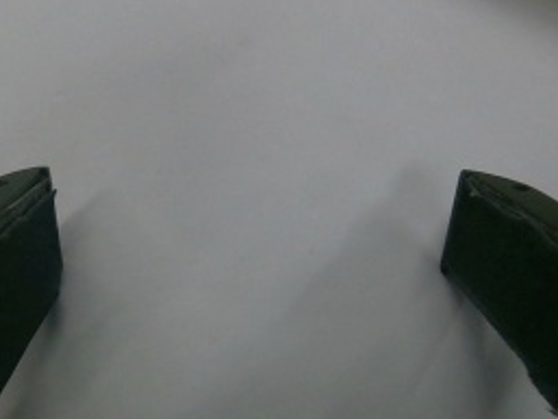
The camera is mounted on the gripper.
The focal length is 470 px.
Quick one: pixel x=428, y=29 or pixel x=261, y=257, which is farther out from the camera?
pixel x=428, y=29
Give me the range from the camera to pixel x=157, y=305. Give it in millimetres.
96 millimeters
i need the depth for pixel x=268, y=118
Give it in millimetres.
119 millimeters
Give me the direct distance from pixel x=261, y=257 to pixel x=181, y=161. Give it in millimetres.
30 millimeters
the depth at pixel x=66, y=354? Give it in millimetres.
90 millimeters
